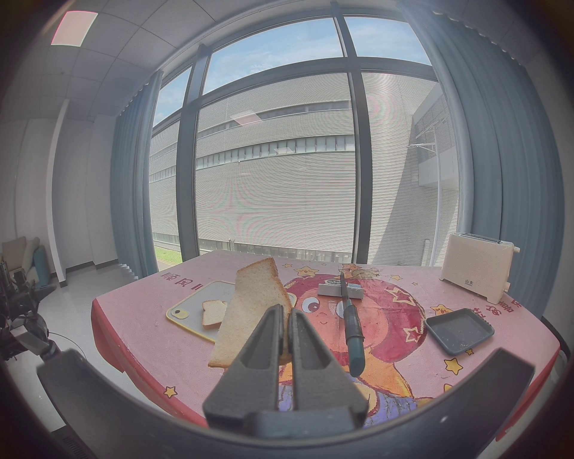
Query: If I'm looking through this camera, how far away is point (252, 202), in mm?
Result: roughly 1159 millimetres
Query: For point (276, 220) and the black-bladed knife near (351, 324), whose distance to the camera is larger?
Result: point (276, 220)
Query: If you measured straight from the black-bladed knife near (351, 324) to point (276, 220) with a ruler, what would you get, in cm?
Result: roughly 96.3 centimetres
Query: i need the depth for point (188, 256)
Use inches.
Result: roughly 52.6 inches
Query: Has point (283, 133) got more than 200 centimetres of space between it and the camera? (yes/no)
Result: no
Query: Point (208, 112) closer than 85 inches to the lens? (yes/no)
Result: yes
